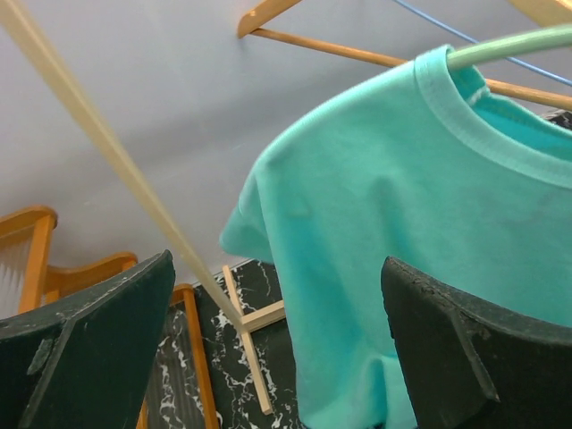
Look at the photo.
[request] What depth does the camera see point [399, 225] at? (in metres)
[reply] Close to 0.234 m.
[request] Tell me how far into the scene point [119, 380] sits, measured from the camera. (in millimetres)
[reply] 100 mm or so.
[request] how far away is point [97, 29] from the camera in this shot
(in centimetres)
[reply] Depth: 38.8 cm.
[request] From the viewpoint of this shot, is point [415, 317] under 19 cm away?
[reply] yes
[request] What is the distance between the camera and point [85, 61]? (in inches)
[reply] It's about 15.8 in away.
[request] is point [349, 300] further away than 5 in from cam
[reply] yes
